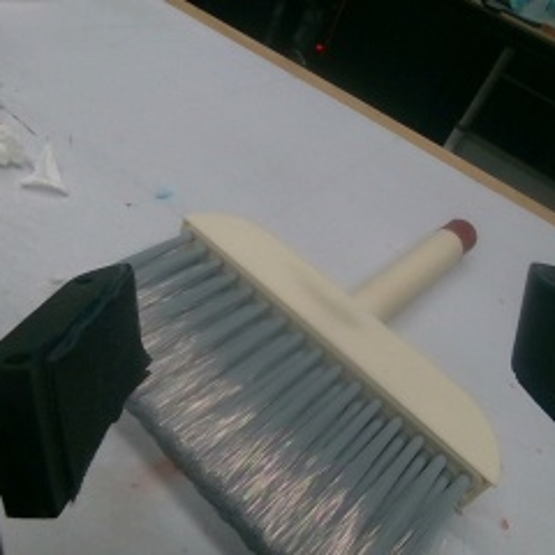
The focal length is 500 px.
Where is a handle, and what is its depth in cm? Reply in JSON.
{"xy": [412, 271], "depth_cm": 27.1}
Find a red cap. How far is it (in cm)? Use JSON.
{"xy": [456, 225], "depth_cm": 31.0}
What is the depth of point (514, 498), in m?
0.199
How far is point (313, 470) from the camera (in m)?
0.159
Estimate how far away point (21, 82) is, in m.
0.301
